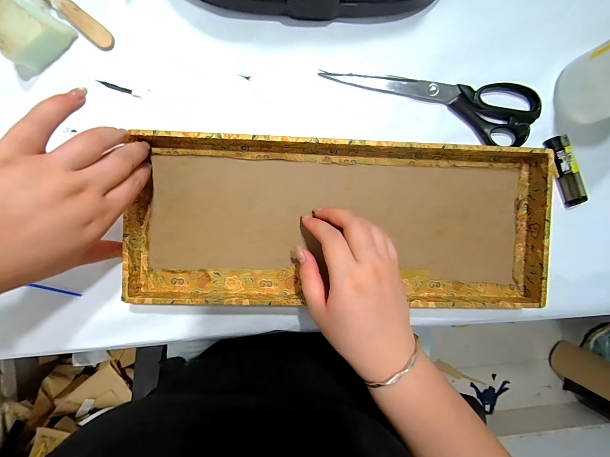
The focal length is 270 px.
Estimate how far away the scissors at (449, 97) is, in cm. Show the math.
Edge pixels: (317, 74), (534, 90)
Physical span parallel to the image plane ≈ 24.0 cm
Span in pixels = √((534 - 317)² + (90 - 74)²) = 218 px
Depth = focal length · physical span / span in pixels = 270 · 24.0 / 218 = 29.7 cm
